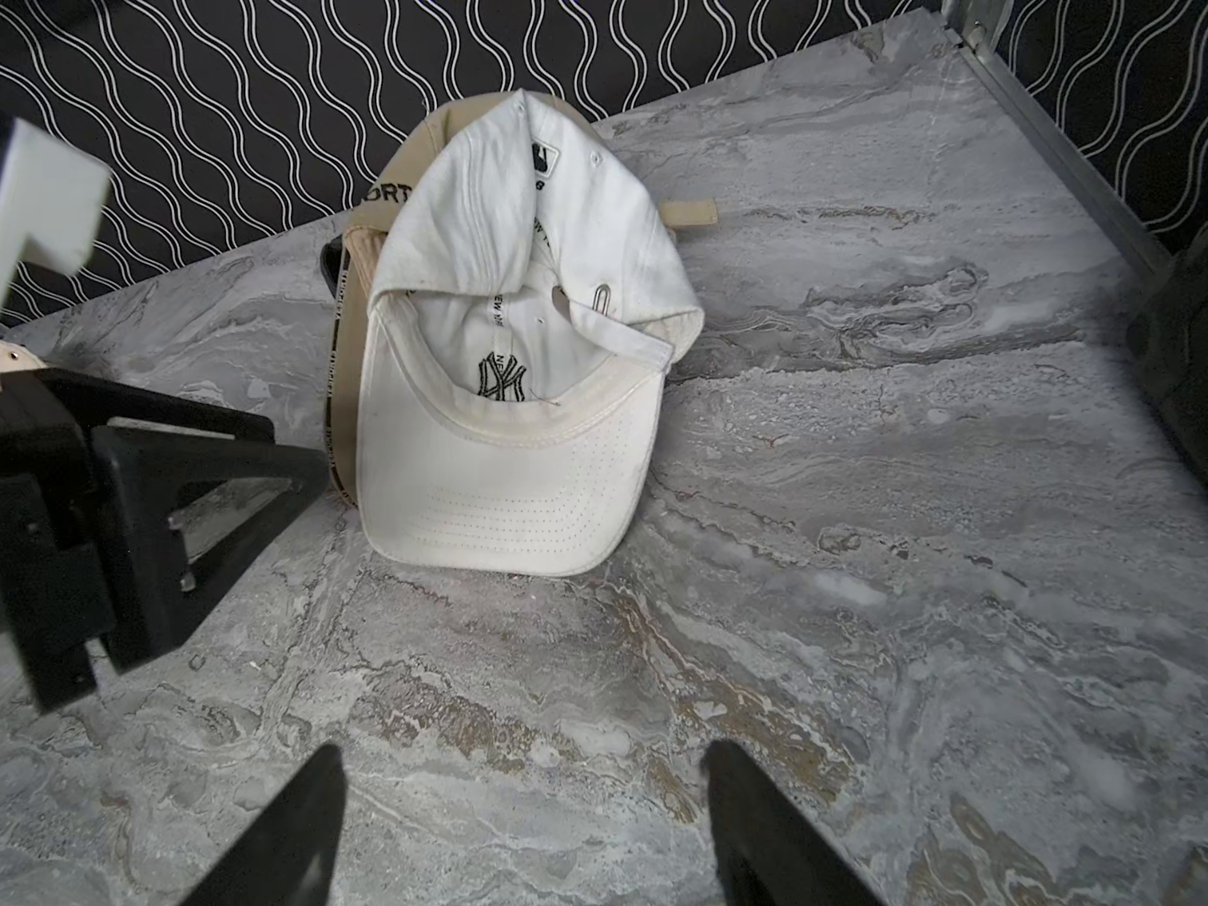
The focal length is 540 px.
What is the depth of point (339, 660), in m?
0.364
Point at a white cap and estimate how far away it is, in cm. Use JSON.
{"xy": [535, 314], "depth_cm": 36.4}
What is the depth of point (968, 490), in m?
0.296
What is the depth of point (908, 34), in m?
0.484
